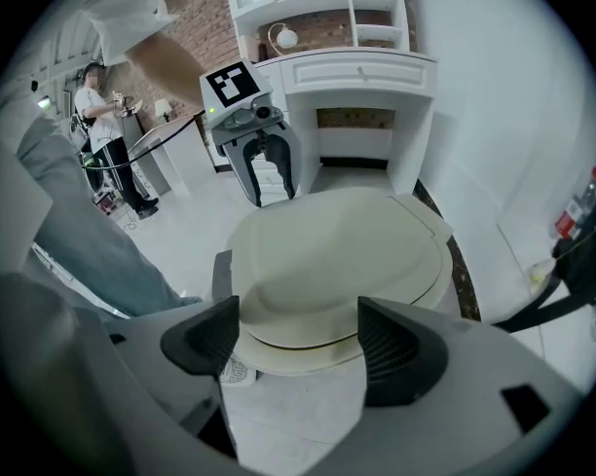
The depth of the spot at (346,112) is 86 cm.
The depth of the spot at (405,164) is 65 cm.
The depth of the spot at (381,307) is 6 cm.
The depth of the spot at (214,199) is 123 cm.
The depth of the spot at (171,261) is 82 cm.
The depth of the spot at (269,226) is 18 cm.
